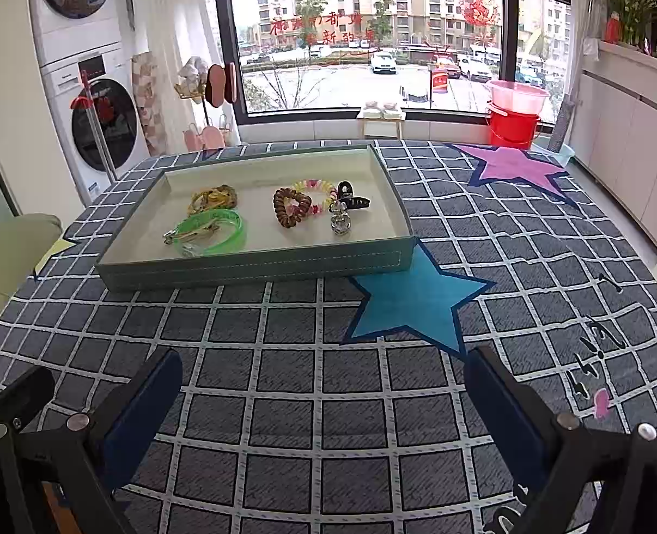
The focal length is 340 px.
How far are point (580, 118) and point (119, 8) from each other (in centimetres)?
288.1

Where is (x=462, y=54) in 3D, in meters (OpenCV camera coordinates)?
(0.838, -1.295, 1.638)

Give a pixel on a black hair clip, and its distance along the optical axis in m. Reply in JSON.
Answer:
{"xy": [351, 197], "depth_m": 0.345}

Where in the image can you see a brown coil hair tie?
[291, 208]

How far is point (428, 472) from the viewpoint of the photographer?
155mm

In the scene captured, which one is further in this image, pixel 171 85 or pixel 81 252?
pixel 171 85

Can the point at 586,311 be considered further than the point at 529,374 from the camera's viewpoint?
Yes

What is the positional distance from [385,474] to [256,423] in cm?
8.3

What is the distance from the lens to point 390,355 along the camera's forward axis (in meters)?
0.22

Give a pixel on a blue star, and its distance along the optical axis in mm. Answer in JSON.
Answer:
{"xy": [413, 299], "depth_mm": 255}

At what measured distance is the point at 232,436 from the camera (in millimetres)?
178

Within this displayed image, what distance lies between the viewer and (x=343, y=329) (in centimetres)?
23.9

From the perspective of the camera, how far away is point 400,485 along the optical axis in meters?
0.15

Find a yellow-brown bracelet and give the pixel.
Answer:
(212, 197)

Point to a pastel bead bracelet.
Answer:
(317, 188)

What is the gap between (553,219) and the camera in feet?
1.08

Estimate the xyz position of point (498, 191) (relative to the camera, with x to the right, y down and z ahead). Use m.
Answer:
(0.216, -0.093, 0.377)

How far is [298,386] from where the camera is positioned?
0.20 meters

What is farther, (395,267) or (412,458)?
(395,267)

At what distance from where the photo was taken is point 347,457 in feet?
0.55

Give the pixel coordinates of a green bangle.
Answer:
(214, 231)

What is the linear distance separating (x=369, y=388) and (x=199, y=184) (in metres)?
0.35

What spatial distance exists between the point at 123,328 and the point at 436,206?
0.34 metres
